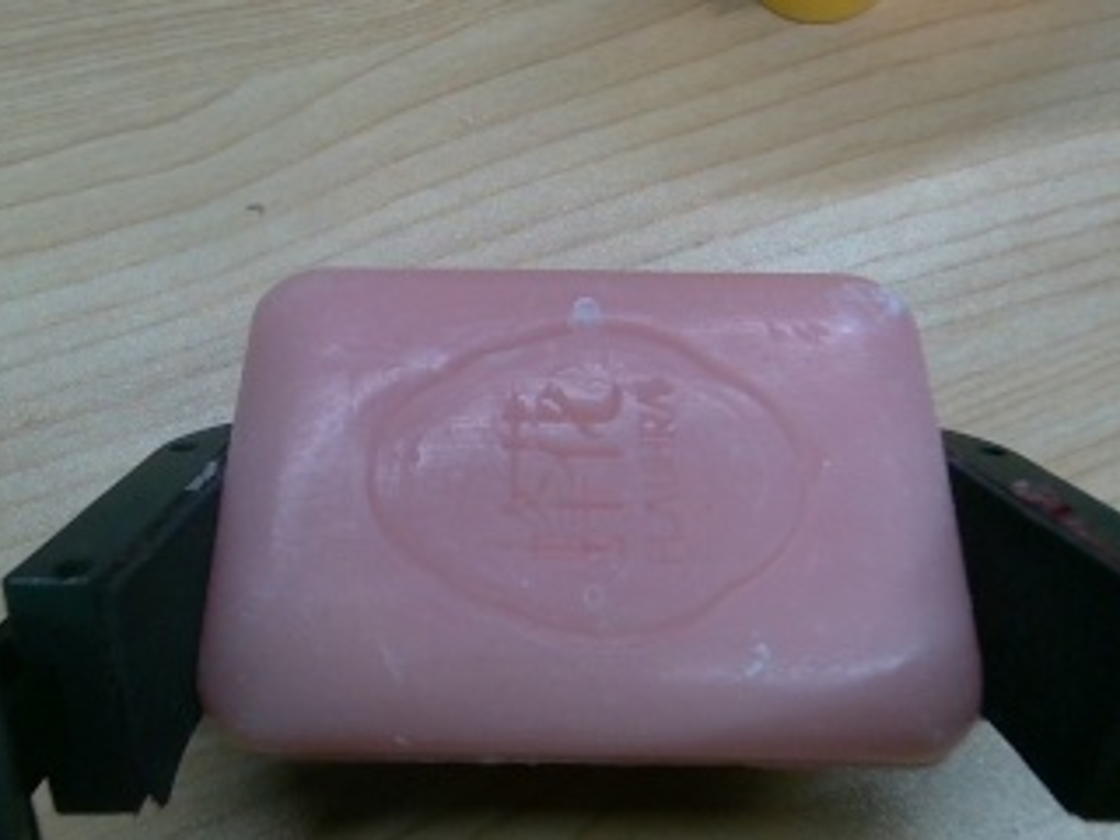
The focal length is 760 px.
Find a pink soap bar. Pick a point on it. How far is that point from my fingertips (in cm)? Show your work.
Where the fingertips would meet: pixel (566, 464), depth ~ 11.2 cm
Pink soap bar: pixel (593, 551), depth ~ 7.0 cm
Ahead = object depth - fingertip depth = 7.0 - 11.2 = -4.2 cm
Right of the fingertips ~ -0.1 cm
Down from the fingertips ~ 0.6 cm
Distance = sqrt(ahead**2 + right**2 + down**2) = sqrt((-4.2)**2 + (-0.1)**2 + 0.6**2) = 4.2 cm
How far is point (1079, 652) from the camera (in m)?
0.065
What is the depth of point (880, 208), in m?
0.120
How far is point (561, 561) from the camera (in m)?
0.070
